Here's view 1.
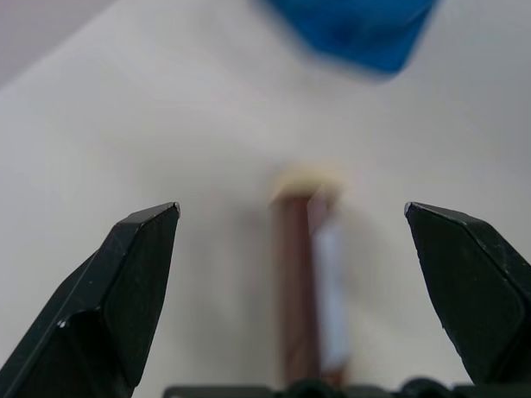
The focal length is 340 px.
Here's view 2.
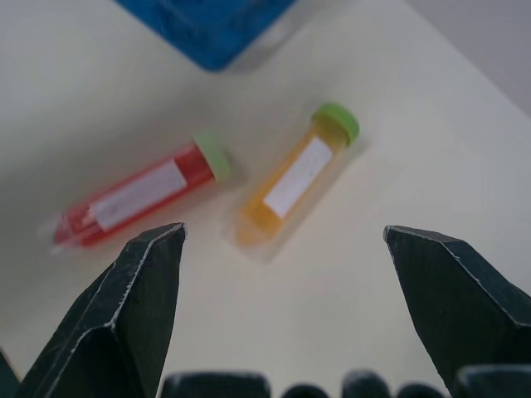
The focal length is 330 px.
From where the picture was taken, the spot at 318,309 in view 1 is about 13.7 cm away.
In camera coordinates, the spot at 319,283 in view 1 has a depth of 14.0 cm.
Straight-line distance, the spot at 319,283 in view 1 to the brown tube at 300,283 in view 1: 1.0 cm.
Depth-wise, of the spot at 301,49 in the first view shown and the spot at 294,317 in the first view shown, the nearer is the spot at 294,317 in the first view shown.
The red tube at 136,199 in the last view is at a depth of 19.6 cm.
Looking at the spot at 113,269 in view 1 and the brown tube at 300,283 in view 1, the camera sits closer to the spot at 113,269 in view 1.
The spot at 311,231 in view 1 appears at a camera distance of 15.1 cm.
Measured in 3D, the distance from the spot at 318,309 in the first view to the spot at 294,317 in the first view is 1.3 cm.
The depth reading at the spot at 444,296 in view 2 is 7.3 cm.
